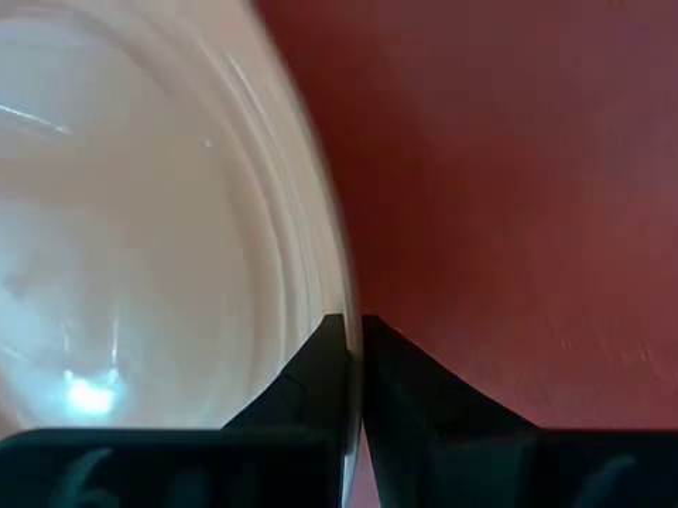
The camera depth at the spot at pixel (30, 370) is 157 mm.
The distance of the spot at pixel (164, 210) from the spot at pixel (48, 390) is about 86 mm.
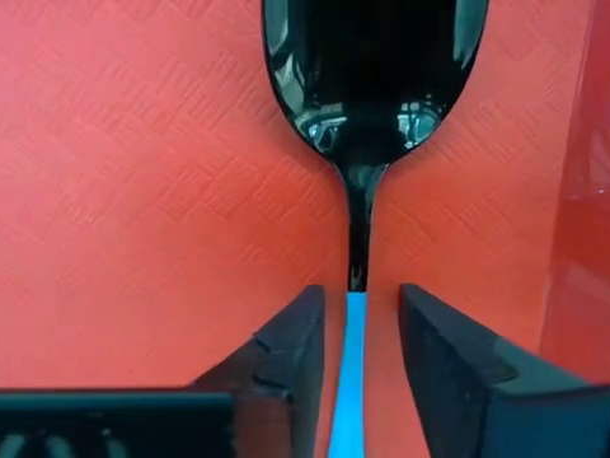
The camera depth at the spot at pixel (325, 82) is 86 mm.
The distance of the spot at pixel (334, 275) from the spot at pixel (483, 322) is about 44 mm.
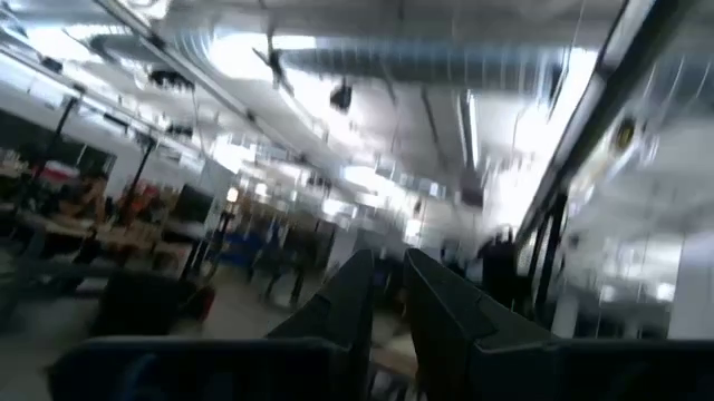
The camera depth at the spot at pixel (102, 218) is 3349 mm.
The distance of the spot at pixel (295, 195) from the spot at pixel (476, 176) is about 2340 mm.
